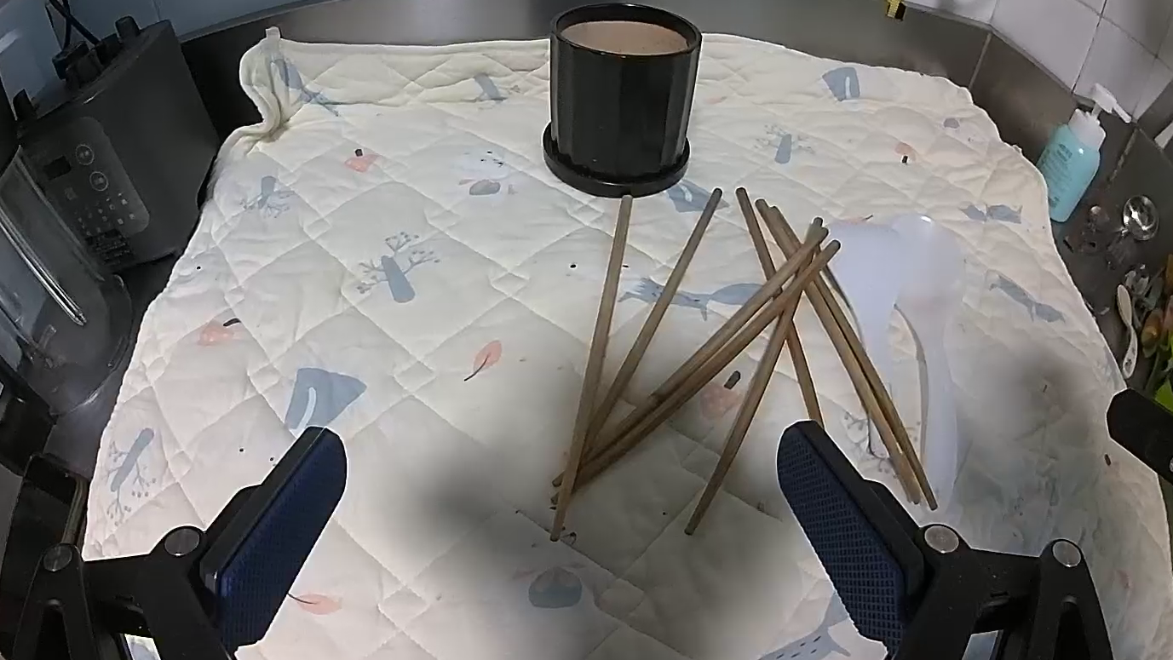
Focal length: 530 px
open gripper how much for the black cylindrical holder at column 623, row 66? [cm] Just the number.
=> 9.6
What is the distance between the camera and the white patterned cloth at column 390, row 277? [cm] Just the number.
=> 32.2
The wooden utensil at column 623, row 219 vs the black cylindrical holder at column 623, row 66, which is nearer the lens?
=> black cylindrical holder
